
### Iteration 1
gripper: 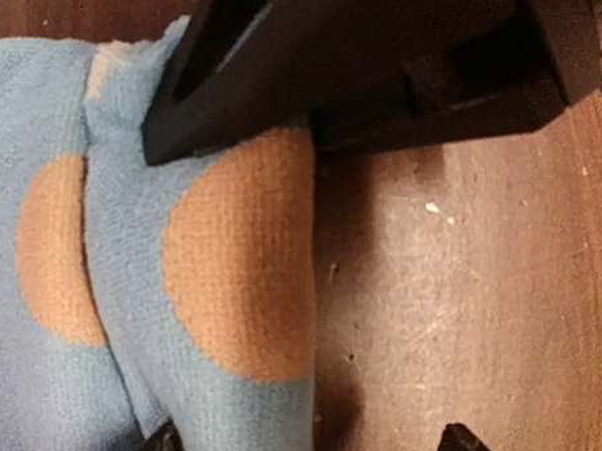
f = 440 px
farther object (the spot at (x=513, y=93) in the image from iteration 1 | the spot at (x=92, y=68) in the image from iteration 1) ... the spot at (x=92, y=68) in the image from iteration 1

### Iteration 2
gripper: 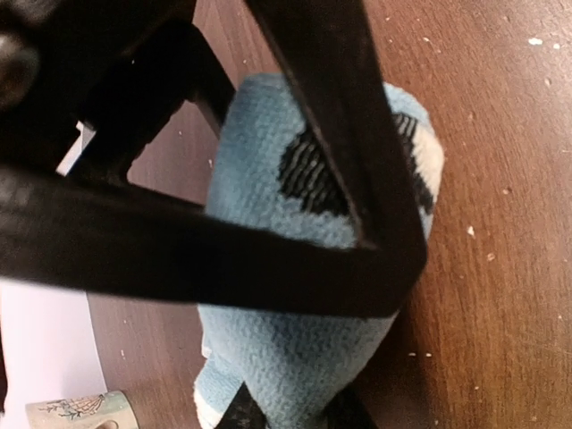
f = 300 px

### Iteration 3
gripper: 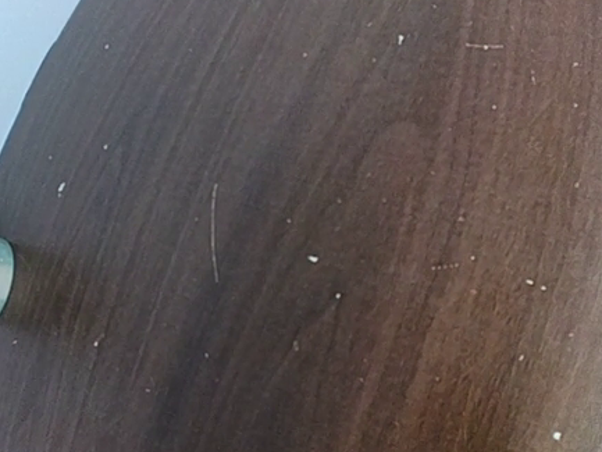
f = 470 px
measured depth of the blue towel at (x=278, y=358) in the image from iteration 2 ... 6 cm
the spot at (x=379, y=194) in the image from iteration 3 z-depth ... 20 cm
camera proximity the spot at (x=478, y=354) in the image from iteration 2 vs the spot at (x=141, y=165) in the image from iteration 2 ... the spot at (x=478, y=354) in the image from iteration 2
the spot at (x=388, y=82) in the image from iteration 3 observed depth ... 22 cm
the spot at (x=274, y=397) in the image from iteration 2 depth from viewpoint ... 6 cm
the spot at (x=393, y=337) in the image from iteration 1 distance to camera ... 12 cm
